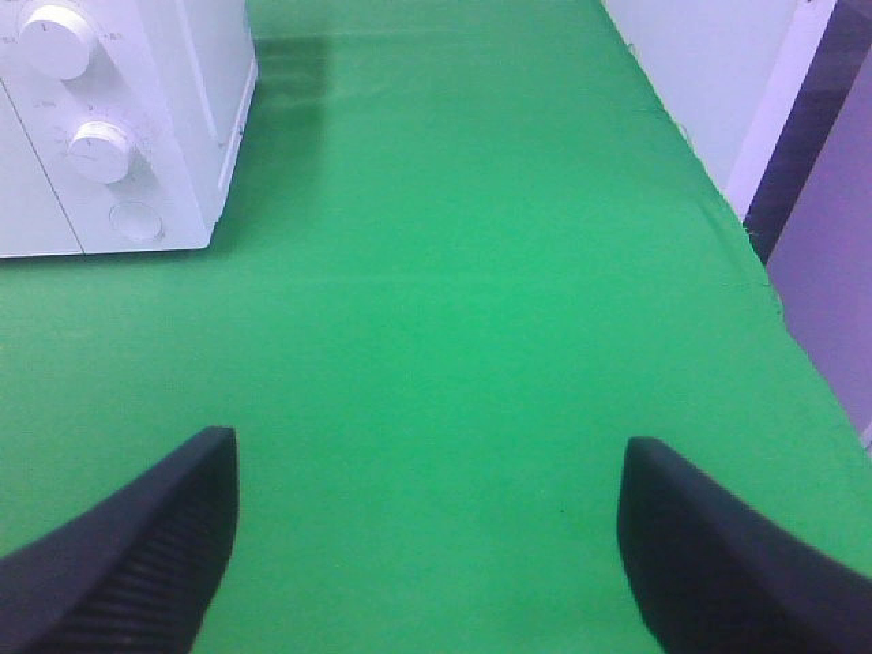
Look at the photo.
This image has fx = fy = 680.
Prompt: What's the distance from the claw tips to the microwave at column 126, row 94? No need to be exact.
Response: 399 mm.

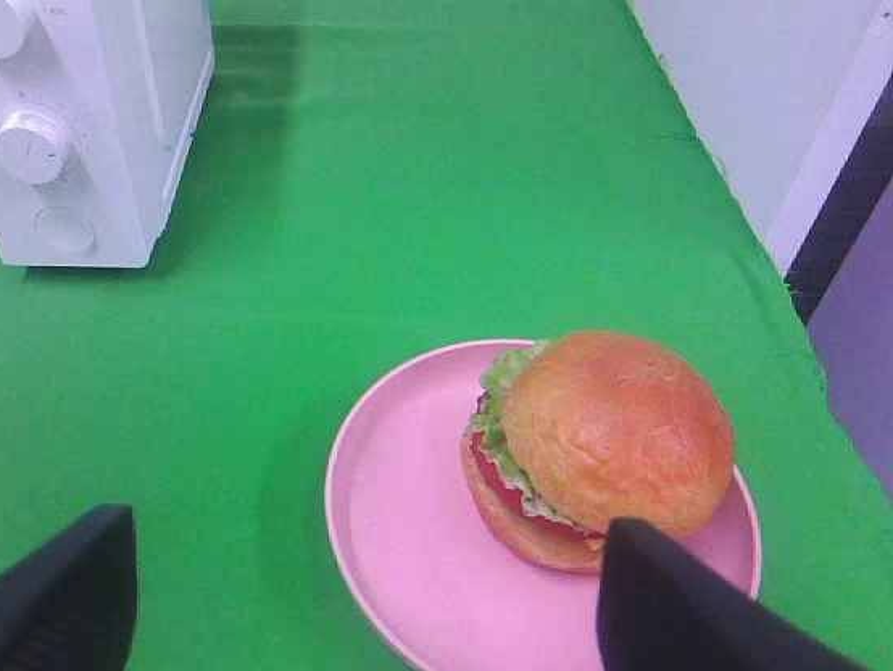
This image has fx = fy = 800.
Prompt: What's the distance from the claw tips to the microwave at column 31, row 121? No need to be exact.
Response: 401 mm.

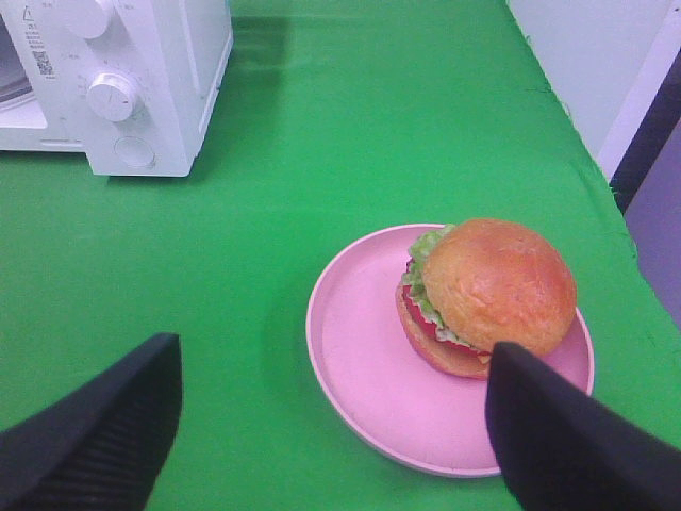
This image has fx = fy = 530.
Prompt: What's the distance from the claw tips to the pink plate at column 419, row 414? No need to be exact.
Response: 261 mm.

